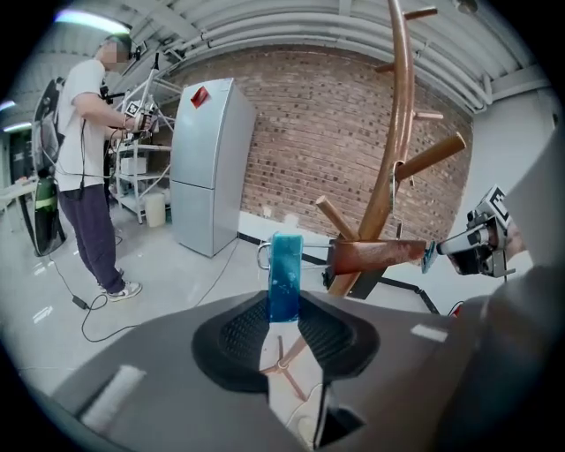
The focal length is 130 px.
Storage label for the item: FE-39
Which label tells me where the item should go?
The item should go to the place labelled FE-39.
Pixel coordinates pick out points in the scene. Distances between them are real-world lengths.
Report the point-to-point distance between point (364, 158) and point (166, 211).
2666 mm
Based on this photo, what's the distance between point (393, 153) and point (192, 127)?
1236 mm
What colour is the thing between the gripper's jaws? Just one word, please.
Blue
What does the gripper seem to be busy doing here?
Handling an object near a wooden stand
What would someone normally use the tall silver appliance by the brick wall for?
It is used to keep food and drinks cold.
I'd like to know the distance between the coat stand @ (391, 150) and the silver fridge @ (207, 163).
1055 mm
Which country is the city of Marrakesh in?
Morocco
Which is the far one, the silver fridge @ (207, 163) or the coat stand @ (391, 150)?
The silver fridge
